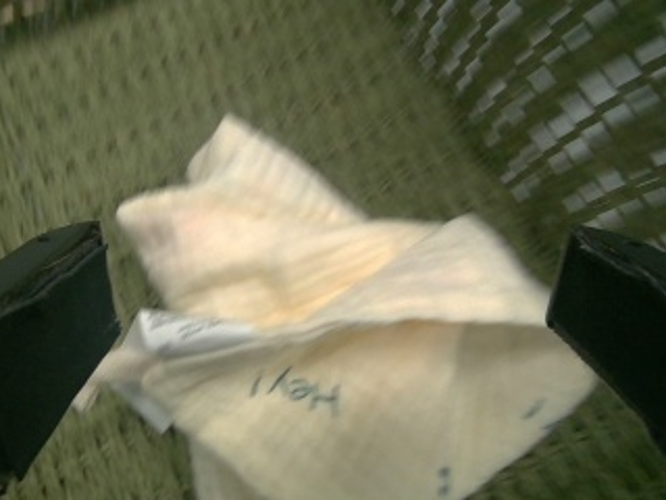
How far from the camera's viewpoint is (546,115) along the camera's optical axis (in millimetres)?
165

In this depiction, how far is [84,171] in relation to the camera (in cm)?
19.8

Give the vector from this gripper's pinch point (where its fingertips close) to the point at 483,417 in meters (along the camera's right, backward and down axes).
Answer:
(0.051, -0.052, 0.058)

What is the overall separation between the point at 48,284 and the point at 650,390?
0.310 ft

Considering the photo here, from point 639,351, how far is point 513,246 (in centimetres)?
13.1

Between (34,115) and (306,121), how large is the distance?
129 millimetres

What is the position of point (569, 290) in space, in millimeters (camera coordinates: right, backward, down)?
(44, -88, 8)

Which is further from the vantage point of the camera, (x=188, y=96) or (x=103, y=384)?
(x=188, y=96)

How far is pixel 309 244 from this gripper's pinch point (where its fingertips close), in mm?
68

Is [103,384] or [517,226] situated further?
[517,226]

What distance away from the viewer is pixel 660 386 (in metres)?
0.070

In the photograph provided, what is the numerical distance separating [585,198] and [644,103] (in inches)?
1.63

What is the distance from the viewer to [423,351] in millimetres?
161

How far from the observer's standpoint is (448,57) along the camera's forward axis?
0.201m

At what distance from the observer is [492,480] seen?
6.90 inches

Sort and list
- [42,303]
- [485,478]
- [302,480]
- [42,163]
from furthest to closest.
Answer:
[42,163] → [485,478] → [302,480] → [42,303]

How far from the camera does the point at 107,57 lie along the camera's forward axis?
0.699ft

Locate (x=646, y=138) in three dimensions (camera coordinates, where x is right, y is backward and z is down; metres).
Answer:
(0.089, -0.135, -0.032)

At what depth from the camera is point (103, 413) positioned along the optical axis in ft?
0.569

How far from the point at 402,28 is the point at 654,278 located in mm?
188

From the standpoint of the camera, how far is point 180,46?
0.712 feet

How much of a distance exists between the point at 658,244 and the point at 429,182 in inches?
3.44

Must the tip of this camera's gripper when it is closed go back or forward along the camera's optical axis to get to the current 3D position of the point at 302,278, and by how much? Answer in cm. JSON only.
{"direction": "forward", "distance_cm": 6.6}

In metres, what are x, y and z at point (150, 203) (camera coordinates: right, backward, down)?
(-0.075, -0.182, -0.019)

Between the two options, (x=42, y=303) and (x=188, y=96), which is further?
(x=188, y=96)

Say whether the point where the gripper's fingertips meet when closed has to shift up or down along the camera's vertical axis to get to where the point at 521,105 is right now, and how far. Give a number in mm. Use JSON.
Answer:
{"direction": "up", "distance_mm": 56}

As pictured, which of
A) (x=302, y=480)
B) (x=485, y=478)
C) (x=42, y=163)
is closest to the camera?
(x=302, y=480)
